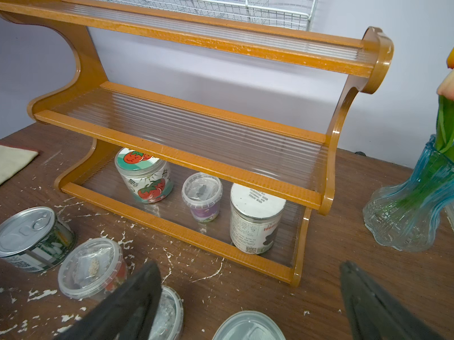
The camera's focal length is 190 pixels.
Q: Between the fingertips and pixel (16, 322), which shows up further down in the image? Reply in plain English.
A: In the image, pixel (16, 322) appears further down.
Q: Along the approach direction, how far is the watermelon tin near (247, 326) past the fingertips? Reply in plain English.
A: The remaining forward travel before the fingers are even with the watermelon tin near (247, 326) is 3.4 cm.
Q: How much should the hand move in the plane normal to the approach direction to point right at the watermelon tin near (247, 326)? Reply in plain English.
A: To line the gripper up with the watermelon tin near (247, 326) in its own frame, it should move 0.2 cm to the left and 11.9 cm down.
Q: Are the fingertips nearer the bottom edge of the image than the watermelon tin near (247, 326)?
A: No.
